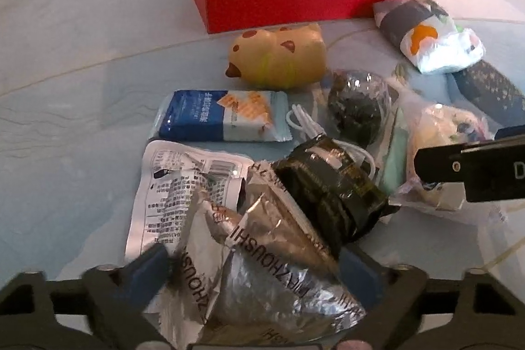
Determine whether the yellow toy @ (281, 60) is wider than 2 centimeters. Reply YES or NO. YES.
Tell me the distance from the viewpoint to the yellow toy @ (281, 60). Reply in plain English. The range from the camera to the yellow toy @ (281, 60) is 9.2 inches.
